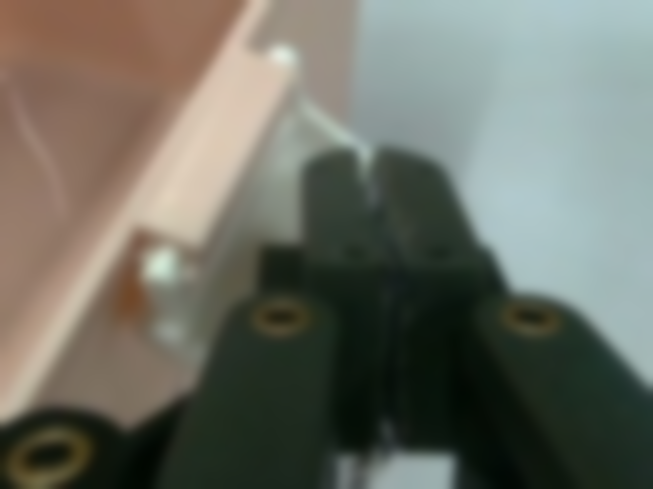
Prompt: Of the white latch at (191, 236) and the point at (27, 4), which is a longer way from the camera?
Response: Probably the point at (27, 4).

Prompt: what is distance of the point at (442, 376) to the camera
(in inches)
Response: 3.3 inches.

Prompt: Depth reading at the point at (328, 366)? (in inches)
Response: About 2.7 inches.

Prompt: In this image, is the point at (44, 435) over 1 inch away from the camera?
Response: Yes

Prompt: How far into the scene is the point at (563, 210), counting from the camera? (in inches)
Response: Roughly 9.6 inches from the viewpoint.

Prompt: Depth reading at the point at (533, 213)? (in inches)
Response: Looks like 9.5 inches.

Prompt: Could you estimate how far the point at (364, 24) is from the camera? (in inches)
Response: I'd estimate 11.2 inches.

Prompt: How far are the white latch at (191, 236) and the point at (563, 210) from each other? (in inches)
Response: Best guess: 7.6 inches.

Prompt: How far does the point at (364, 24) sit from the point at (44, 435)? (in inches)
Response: Looks like 9.8 inches.

